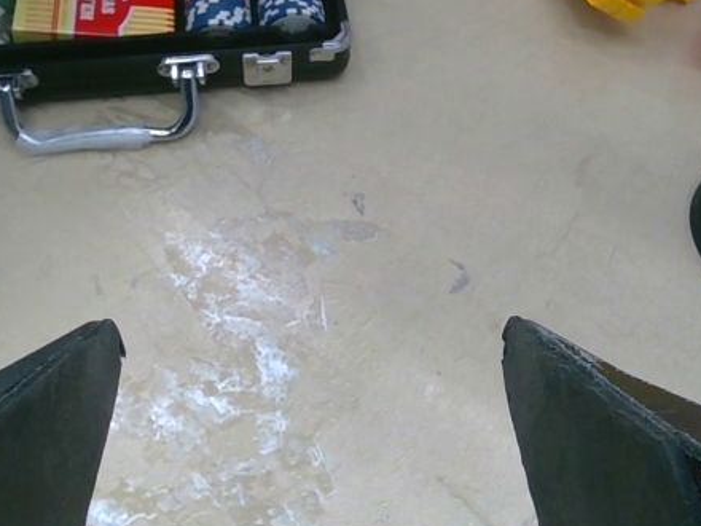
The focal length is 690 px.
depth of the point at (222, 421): 32.9 cm
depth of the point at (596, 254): 38.5 cm
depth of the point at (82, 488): 12.3 cm
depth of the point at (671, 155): 42.0 cm
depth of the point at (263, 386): 33.8 cm
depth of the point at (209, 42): 39.0 cm
